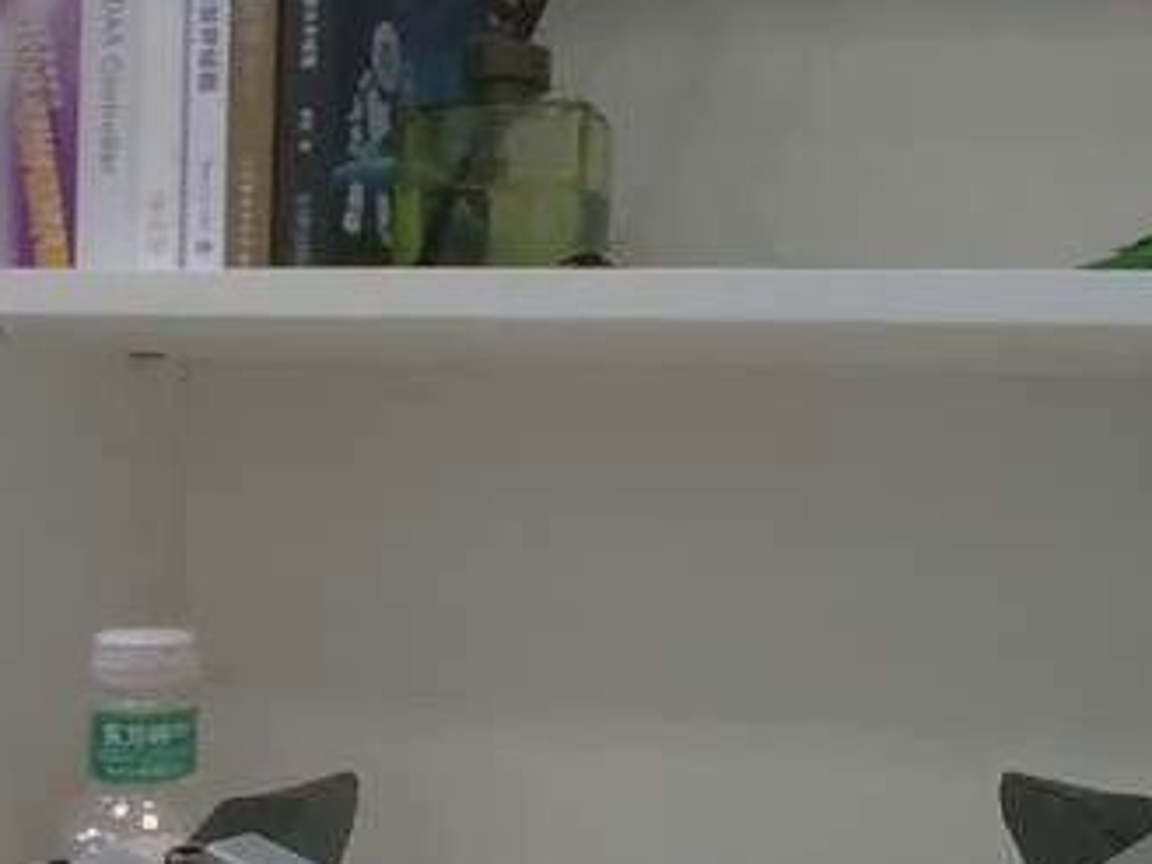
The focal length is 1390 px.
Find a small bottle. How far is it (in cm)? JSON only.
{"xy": [141, 666], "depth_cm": 53.8}
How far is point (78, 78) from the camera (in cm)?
58.4
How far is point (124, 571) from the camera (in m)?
0.708
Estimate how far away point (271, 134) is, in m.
0.560
